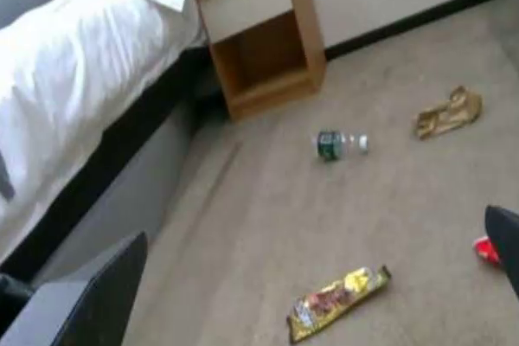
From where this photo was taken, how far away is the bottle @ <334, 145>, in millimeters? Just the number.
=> 1240
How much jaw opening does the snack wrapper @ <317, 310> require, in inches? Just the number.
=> 2.3
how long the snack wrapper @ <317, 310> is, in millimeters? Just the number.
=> 204
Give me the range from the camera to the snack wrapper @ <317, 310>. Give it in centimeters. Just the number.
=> 81.9
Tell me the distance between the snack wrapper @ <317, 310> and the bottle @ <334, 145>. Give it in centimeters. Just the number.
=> 50.4
